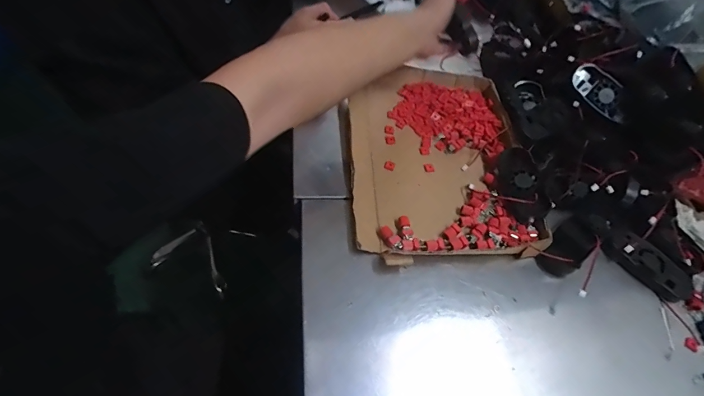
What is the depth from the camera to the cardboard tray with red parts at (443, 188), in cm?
53.5
